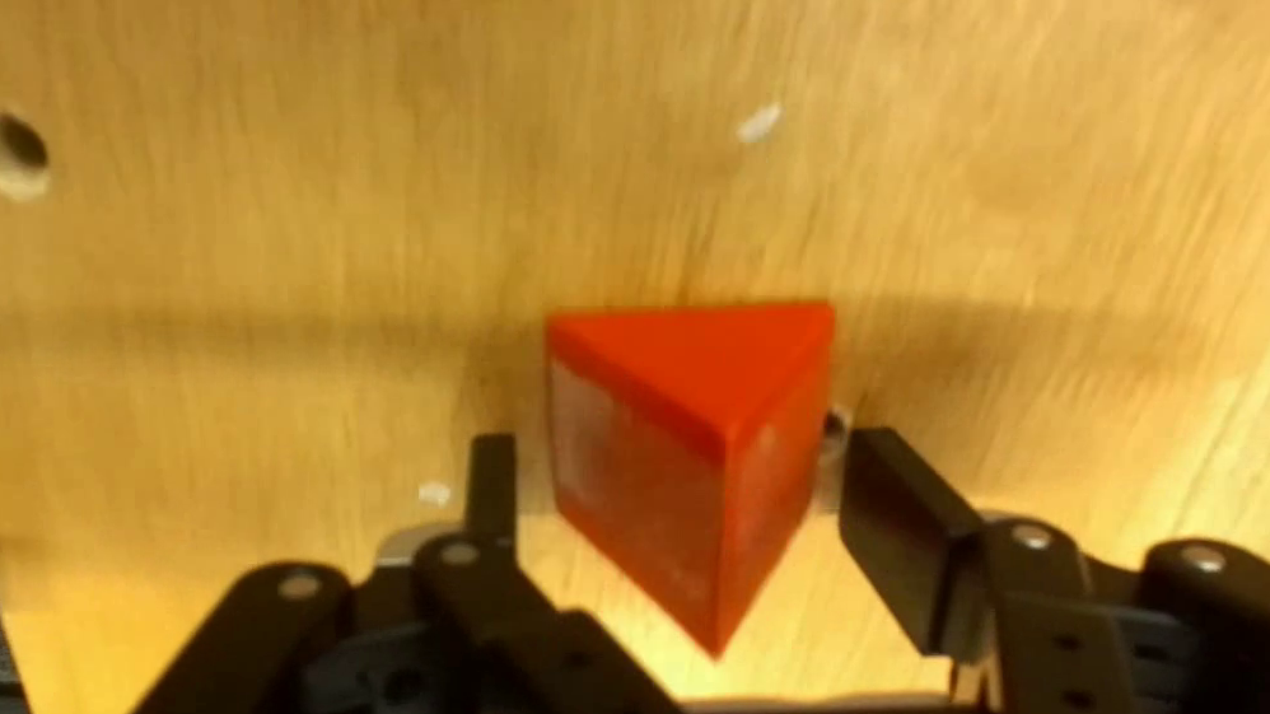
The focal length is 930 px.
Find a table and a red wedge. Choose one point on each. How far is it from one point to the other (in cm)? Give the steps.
Table: at (321, 192), depth ≈ 13.9 cm
Red wedge: at (696, 458), depth ≈ 13.1 cm
Gap in the image plane ≈ 6.8 cm
Depth gap = 13.9 - 13.1 = 0.8 cm
Straight-line distance = sqrt(gap in the image plane^2 + depth gap^2) = sqrt(6.8^2 + 0.8^2) = 6.8 cm
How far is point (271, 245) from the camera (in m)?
0.144
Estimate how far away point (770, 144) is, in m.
0.133
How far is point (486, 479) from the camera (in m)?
0.141
